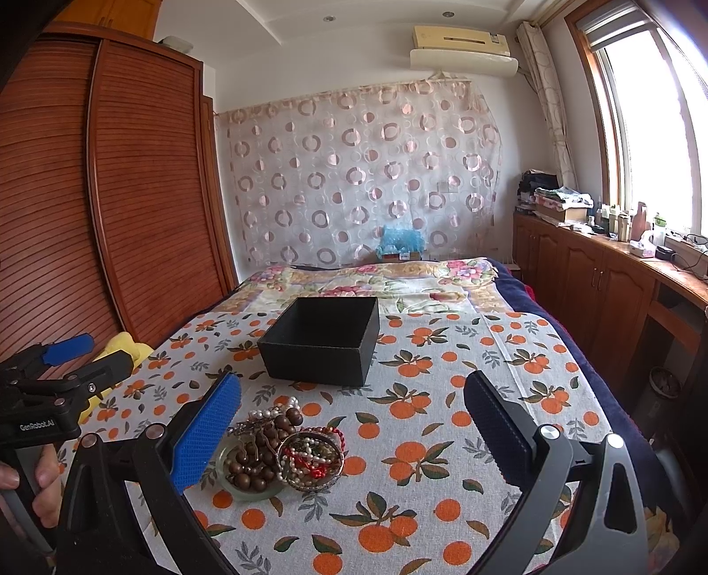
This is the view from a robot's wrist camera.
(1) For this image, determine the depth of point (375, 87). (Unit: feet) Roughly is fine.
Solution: 5 ft.
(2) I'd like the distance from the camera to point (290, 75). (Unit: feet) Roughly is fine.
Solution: 6 ft.
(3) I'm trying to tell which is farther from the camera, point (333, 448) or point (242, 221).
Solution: Point (242, 221).
